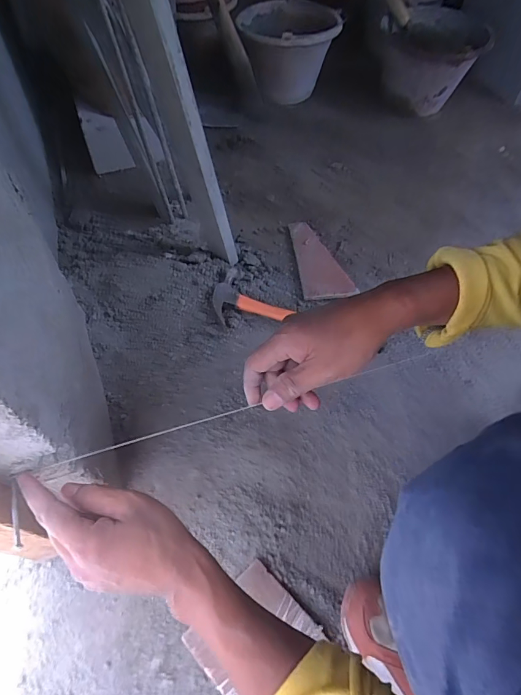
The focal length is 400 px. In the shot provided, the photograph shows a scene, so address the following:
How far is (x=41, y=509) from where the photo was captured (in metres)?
0.309

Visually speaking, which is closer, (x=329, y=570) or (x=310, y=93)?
(x=329, y=570)

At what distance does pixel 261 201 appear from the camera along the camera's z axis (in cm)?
87.2

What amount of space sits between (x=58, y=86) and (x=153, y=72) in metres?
0.566

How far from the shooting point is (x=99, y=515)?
1.077 feet

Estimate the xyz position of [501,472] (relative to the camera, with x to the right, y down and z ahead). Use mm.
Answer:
(84, 44, 146)

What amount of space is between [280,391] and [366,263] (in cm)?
49.8

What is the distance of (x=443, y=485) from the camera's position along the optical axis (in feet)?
0.534

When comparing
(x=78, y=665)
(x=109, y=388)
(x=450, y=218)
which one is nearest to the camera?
(x=78, y=665)

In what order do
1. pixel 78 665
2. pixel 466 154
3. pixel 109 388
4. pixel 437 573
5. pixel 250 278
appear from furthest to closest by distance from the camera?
pixel 466 154, pixel 250 278, pixel 109 388, pixel 78 665, pixel 437 573

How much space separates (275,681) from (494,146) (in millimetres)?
1150

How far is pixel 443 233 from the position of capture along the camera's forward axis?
2.682ft

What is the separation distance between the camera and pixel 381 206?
0.882 metres

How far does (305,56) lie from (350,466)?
0.930 meters

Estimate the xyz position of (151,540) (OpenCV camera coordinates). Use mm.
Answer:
(-88, 156, 312)

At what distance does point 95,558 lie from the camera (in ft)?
0.962

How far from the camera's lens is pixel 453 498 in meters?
0.154

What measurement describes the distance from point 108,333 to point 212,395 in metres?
0.193

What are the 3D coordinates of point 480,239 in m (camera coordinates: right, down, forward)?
(0.427, -0.212, 0.819)

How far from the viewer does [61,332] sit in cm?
44.3

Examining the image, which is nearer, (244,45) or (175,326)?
(175,326)

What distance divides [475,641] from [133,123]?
749 mm

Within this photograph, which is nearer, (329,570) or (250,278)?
(329,570)
